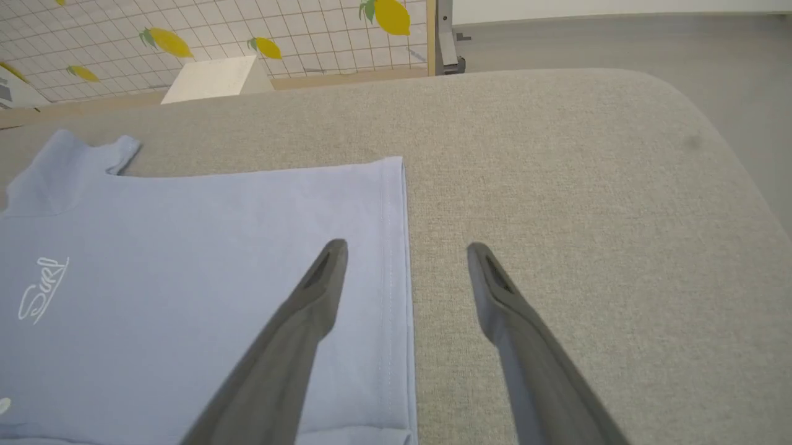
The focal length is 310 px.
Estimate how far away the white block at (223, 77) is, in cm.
80.9
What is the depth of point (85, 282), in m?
0.251
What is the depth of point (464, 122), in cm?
31.0
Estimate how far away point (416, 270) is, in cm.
22.9
